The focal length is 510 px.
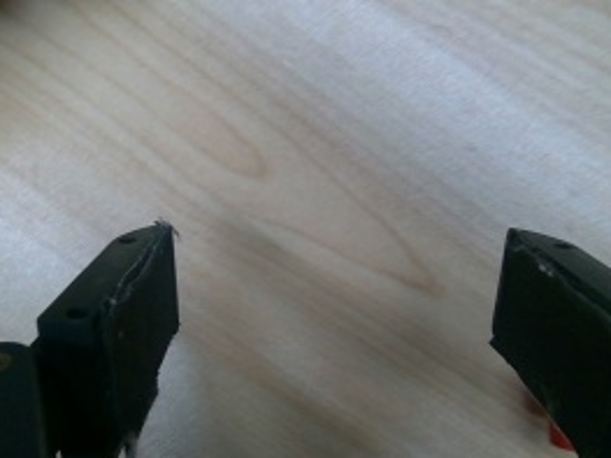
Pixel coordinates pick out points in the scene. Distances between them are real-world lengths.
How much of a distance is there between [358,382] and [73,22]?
0.11 meters

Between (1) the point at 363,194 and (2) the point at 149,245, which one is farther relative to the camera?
(1) the point at 363,194

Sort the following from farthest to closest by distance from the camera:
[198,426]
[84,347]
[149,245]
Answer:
[198,426]
[149,245]
[84,347]

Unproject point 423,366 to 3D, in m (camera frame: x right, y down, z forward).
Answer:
(0.028, 0.033, 0.121)

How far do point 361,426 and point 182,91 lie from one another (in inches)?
3.58

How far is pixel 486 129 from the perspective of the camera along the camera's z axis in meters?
0.12

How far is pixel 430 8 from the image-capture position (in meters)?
0.12

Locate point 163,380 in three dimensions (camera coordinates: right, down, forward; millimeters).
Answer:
(-34, 36, 119)

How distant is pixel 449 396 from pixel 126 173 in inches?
3.70

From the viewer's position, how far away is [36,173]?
0.392ft

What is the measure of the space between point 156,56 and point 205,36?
13mm

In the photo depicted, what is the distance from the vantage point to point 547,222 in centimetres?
12.2

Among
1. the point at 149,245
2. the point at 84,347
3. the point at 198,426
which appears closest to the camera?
the point at 84,347

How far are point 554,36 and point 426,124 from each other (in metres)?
0.04

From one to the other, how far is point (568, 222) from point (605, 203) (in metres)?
0.01

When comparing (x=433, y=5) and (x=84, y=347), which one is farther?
(x=433, y=5)

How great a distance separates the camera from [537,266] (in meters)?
0.08

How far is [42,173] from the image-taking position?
0.392 feet

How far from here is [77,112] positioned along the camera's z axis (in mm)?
120

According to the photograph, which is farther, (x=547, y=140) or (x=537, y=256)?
(x=547, y=140)

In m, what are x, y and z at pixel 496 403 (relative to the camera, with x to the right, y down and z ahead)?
(0.046, 0.042, 0.121)

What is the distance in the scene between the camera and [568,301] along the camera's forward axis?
7.6 centimetres

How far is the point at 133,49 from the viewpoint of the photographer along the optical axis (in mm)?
121
